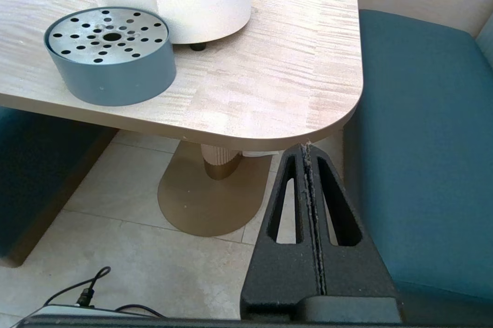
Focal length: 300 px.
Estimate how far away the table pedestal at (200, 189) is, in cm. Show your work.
Actual size ≈ 39.5 cm
Edges: (159, 183), (261, 200)
Apparent size = √((261 − 159)² + (200 − 183)²) = 103 px
Depth = focal length × actual size / apparent size = 300 × 39.5 / 103 = 115.0 cm
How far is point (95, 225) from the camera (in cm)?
101.0
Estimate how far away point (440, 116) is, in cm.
81.8
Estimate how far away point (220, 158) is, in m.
1.11
